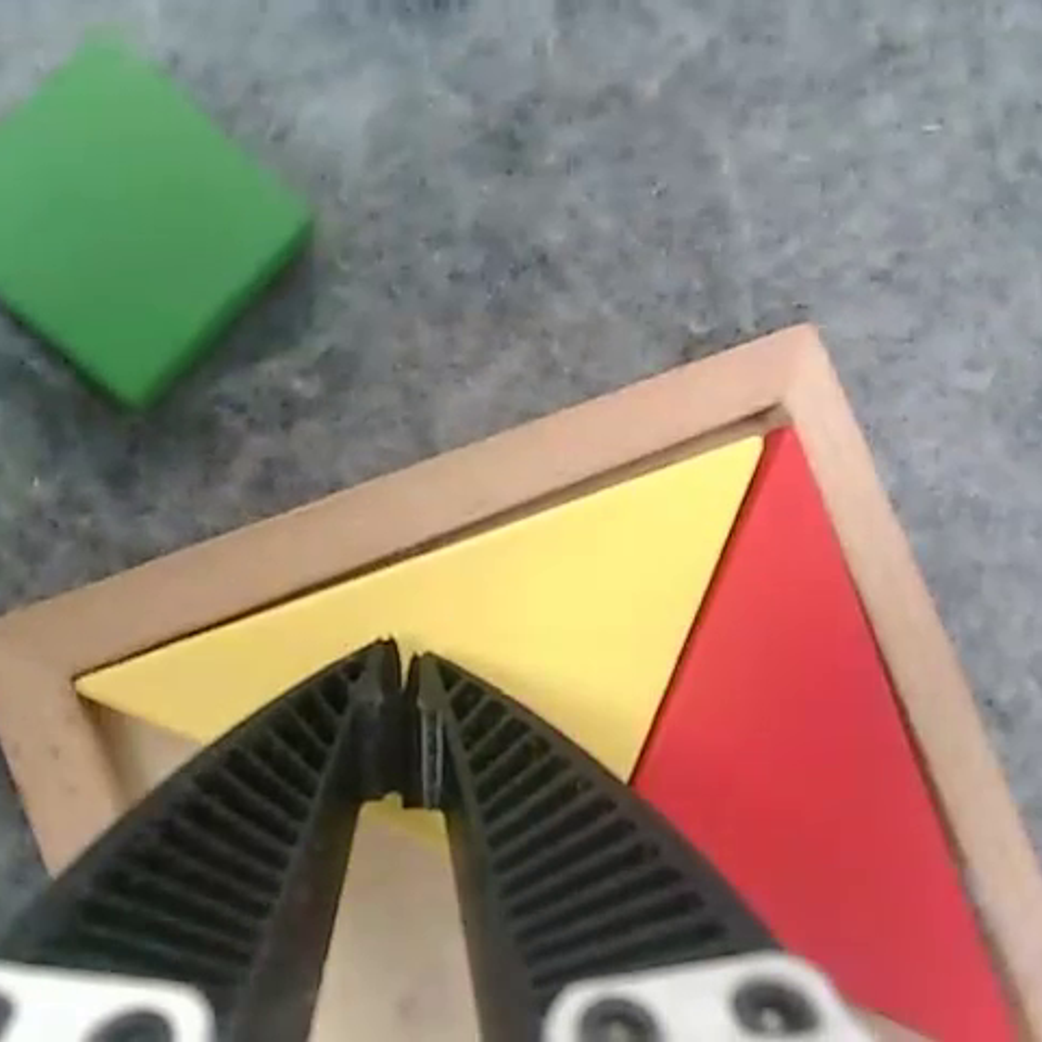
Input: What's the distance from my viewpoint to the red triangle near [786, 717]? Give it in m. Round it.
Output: It's about 0.15 m away.
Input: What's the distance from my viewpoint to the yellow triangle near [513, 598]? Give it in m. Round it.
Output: It's about 0.15 m away.
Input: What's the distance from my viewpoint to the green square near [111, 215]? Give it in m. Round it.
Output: It's about 0.13 m away.
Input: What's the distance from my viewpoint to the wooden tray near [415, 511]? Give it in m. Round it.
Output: It's about 0.15 m away.
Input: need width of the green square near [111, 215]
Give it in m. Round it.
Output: Something like 0.04 m.
